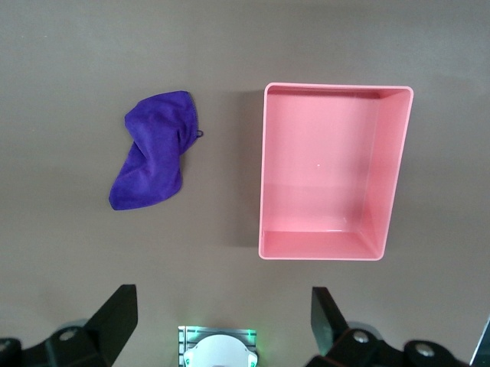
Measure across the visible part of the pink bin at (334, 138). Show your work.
Actual span: about 25.3 cm
Opposite edges: (261, 170), (398, 175)
Span in pixels = sqrt((398 - 261)^2 + (175 - 170)^2) = 137 px
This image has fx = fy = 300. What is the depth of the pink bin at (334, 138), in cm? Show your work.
Distance = focal length * actual span / span in pixels = 300 * 25.3 / 137 = 55.4 cm
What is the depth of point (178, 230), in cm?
66.0
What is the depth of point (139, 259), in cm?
68.3
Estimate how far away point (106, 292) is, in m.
0.71
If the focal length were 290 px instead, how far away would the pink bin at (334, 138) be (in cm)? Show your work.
Distance = focal length * actual span / span in pixels = 290 * 25.3 / 137 = 53.6 cm
